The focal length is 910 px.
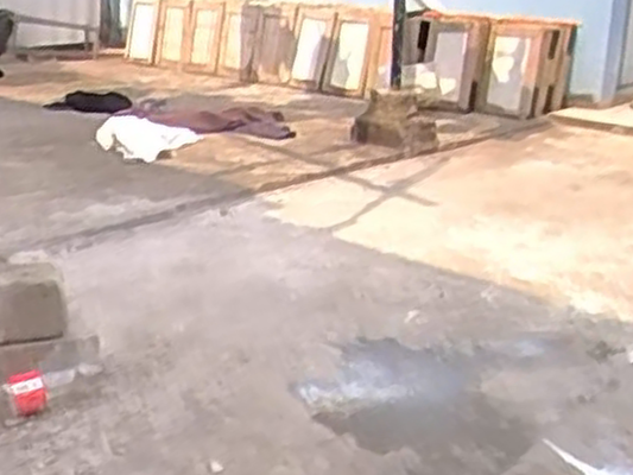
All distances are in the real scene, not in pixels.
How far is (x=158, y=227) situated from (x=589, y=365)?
1.109m

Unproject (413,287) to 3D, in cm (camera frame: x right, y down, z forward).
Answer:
(20.7, 10.7, 192.0)

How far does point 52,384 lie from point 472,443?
0.626m

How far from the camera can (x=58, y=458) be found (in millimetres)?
1260

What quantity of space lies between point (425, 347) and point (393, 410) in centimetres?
26.2

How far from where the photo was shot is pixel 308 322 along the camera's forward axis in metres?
1.740

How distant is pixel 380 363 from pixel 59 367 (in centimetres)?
54.4

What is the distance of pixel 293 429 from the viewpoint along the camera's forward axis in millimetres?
1359

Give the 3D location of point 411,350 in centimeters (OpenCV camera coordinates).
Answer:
(17.3, 20.6, 164.5)

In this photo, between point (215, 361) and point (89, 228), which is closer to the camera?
point (215, 361)

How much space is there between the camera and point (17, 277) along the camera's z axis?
1370 millimetres

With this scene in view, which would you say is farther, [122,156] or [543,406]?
[122,156]

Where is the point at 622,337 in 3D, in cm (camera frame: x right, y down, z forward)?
(57.1, 18.7, 167.9)

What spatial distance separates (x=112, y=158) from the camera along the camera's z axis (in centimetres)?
287.7

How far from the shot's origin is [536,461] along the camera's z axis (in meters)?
0.740

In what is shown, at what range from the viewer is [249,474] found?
1250 mm

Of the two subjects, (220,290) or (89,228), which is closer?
(220,290)

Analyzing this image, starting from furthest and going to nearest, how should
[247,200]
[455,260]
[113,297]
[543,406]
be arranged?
1. [247,200]
2. [455,260]
3. [113,297]
4. [543,406]

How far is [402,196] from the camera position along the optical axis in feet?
8.615

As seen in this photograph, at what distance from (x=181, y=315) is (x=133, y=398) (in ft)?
1.102

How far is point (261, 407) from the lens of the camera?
1.416 m

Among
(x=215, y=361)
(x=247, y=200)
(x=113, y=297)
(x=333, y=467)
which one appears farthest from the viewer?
(x=247, y=200)

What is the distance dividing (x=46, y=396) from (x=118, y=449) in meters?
0.144
